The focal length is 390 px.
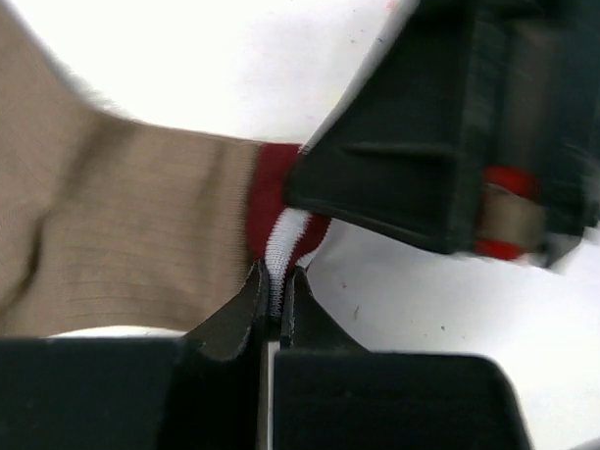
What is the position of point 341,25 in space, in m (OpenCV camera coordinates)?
(0.019, -0.092, 0.176)

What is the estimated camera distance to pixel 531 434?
205mm

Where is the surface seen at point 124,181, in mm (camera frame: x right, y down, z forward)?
(-72, -18, 157)

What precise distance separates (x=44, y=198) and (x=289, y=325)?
12.3 centimetres

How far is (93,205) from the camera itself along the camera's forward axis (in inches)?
6.09

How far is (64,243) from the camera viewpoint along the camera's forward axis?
0.153 meters

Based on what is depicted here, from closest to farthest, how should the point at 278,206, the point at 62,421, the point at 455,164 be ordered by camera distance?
the point at 62,421, the point at 455,164, the point at 278,206

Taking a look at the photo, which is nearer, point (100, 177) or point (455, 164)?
point (455, 164)

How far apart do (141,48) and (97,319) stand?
0.113 m

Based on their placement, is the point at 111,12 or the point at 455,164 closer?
the point at 455,164

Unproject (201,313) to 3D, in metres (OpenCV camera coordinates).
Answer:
(-0.042, 0.038, 0.165)

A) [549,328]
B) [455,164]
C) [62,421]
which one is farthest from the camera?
[549,328]

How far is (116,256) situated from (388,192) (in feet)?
0.372

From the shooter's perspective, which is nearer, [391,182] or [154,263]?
[391,182]

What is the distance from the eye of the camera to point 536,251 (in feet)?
0.263

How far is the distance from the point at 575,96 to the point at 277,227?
103 millimetres

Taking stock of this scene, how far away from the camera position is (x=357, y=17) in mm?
177

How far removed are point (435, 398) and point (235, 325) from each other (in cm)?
6.1

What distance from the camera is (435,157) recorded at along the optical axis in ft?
0.317

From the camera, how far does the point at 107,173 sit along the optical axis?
0.510 feet

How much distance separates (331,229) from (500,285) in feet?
0.316

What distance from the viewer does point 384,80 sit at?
0.113m

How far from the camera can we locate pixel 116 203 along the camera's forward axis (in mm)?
157
